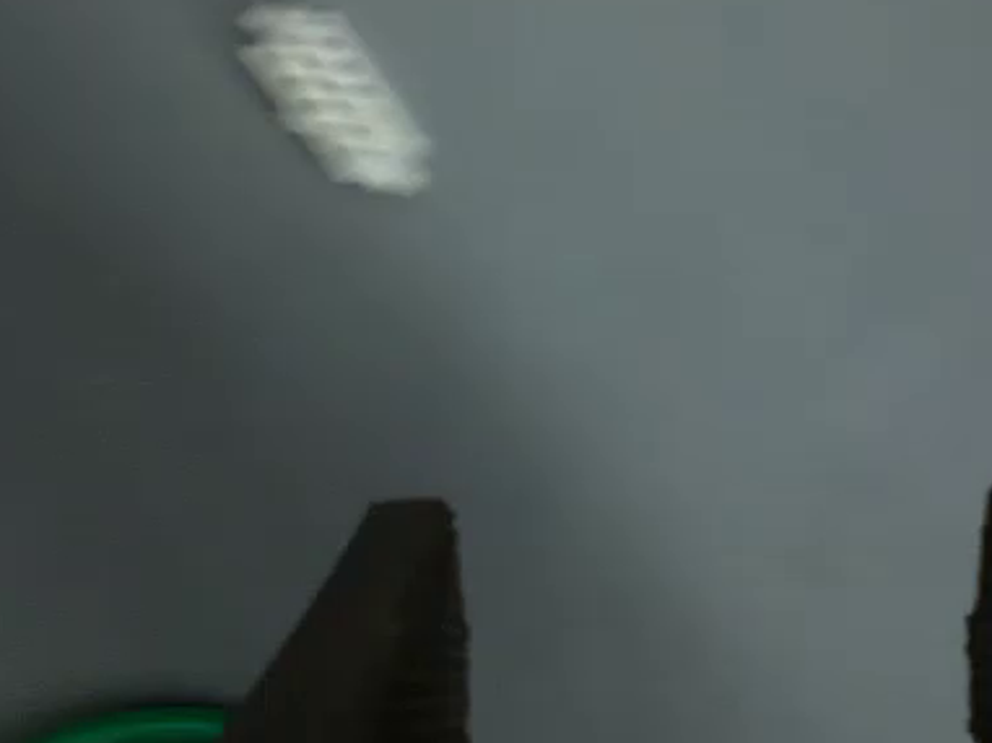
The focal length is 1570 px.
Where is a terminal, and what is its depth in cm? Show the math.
Pixel: (336, 97)
Edge pixels: (264, 3), (404, 196)
Apparent size = √((404 - 264)² + (196 - 3)²) = 238 px
True size ≈ 3.6 cm
Distance from the camera = focal length · true size / apparent size = 1570 · 3.6 / 238 = 23.7 cm
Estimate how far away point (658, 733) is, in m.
0.263
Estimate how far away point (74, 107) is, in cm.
23.6
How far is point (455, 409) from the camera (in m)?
0.252
